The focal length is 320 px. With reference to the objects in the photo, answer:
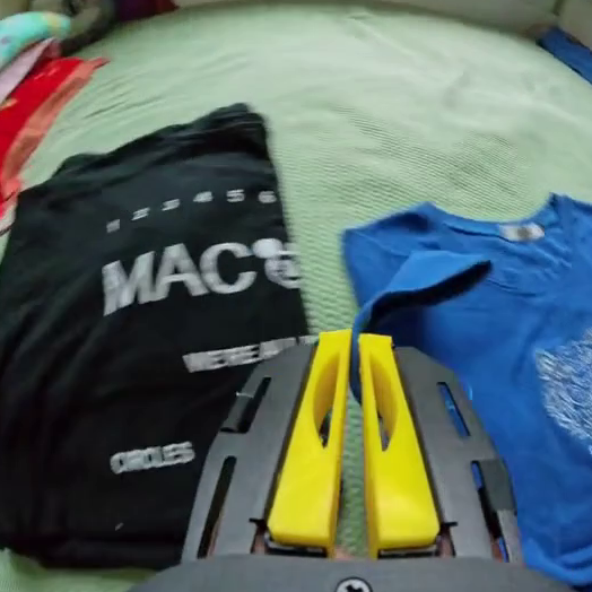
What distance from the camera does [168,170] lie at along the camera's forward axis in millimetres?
313

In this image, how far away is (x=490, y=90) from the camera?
1.822ft

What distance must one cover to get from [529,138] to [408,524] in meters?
0.66

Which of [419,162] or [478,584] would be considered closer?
[478,584]

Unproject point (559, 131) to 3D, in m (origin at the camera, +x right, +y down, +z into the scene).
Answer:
(0.529, -0.387, 0.484)

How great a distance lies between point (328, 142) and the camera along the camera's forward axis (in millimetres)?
399

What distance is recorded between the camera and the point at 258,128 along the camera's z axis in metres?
0.33

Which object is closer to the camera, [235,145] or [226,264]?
[226,264]

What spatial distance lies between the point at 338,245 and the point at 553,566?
37.9cm

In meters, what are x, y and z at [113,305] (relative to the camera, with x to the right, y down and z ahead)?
(-0.148, 0.003, 0.240)

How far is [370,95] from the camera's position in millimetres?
486

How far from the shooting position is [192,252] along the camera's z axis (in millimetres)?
262

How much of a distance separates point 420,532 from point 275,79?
66.4 centimetres

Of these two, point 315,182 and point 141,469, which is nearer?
point 141,469

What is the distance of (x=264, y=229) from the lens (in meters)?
0.29

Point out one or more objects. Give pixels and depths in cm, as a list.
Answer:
- folded black t-shirt [140,334]: 23.2 cm
- blue t-shirt [581,391]: 22.4 cm
- green bedspread [400,97]: 48.7 cm

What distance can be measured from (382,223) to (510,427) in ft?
0.78

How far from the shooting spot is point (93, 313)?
238mm
